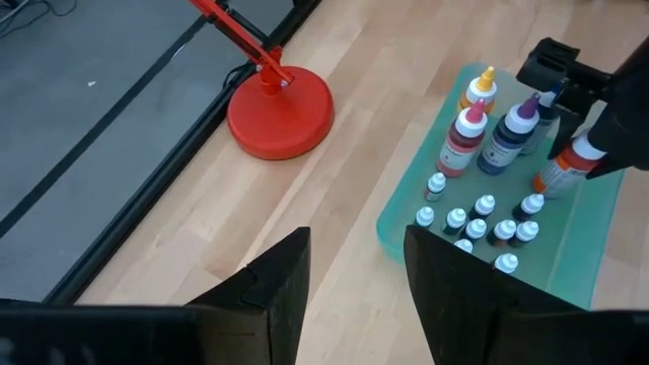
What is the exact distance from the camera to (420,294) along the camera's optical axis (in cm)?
8.9

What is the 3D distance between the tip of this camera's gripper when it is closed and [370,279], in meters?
0.27

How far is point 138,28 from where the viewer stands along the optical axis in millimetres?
2009

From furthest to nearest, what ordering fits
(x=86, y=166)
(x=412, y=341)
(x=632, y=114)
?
1. (x=86, y=166)
2. (x=412, y=341)
3. (x=632, y=114)

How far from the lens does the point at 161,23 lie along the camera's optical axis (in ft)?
6.59

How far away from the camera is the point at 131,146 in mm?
1582

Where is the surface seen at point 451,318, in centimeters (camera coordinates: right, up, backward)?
(2.7, -2.9, -7.2)

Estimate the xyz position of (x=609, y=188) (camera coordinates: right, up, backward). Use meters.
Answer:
(0.282, -0.002, -0.324)

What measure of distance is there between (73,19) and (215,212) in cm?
253.4

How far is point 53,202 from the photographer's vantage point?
1.48 meters

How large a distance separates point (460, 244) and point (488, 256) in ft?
0.18

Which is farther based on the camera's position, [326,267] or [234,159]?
[234,159]

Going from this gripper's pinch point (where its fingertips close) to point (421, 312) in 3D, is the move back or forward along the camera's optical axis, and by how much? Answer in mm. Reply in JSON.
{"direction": "back", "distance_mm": 20}

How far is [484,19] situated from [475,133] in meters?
0.31

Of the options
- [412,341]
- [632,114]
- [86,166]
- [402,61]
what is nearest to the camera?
[632,114]

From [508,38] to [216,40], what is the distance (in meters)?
1.77

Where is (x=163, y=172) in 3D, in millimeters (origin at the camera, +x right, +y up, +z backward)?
(-217, 17, -432)

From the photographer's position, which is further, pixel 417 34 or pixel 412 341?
pixel 417 34

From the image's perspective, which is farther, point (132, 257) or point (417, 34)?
point (417, 34)

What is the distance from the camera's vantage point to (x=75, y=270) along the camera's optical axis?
38.0cm

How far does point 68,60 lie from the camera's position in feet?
6.33

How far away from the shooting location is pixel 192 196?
1.404 feet

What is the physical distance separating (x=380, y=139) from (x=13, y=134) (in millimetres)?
2139

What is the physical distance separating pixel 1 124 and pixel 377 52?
2.20m

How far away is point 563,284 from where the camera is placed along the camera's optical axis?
1.103 feet

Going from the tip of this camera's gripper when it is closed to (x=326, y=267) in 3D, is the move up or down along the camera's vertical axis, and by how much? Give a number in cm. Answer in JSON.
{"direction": "down", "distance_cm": 7.2}

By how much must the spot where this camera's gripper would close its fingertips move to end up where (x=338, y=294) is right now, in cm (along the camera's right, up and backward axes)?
(0.1, -9.9, -24.5)
